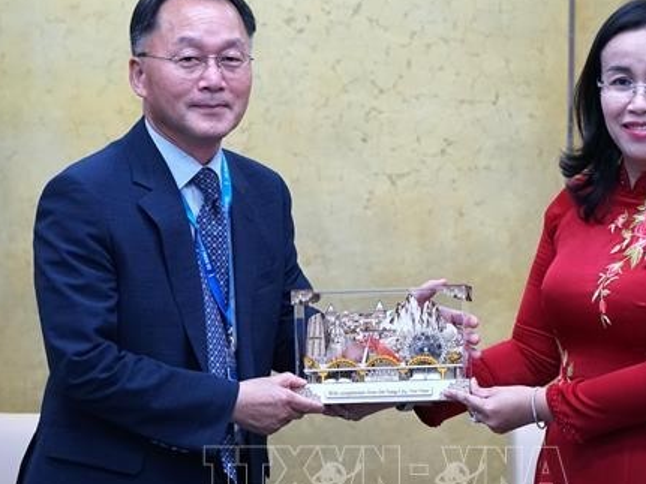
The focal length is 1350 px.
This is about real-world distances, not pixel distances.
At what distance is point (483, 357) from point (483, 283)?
1.61 meters

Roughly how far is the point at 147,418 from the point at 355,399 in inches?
16.9

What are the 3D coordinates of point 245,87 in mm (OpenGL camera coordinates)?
(-150, 298, -2635)

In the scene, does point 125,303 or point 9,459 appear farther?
point 9,459

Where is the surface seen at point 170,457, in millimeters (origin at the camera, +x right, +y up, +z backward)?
(-278, -393, -2473)

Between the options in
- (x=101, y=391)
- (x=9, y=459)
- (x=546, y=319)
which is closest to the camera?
(x=101, y=391)

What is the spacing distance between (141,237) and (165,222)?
5 cm

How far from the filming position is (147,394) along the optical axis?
2389 mm

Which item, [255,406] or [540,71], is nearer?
[255,406]

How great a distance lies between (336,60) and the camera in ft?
14.9

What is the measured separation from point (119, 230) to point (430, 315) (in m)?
0.67

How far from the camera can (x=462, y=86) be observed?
4.52m

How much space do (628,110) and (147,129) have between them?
92cm

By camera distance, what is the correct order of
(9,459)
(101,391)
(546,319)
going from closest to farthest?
(101,391), (546,319), (9,459)

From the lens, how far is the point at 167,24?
260cm

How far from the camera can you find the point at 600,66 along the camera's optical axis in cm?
268

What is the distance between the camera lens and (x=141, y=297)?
8.05ft

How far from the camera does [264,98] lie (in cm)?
455

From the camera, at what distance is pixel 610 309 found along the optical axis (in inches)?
98.6

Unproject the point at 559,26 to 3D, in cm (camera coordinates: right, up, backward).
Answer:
(79, 72, -450)

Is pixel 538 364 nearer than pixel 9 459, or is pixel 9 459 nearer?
pixel 538 364

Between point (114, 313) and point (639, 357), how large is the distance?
0.97 metres

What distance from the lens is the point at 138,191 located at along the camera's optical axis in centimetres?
250
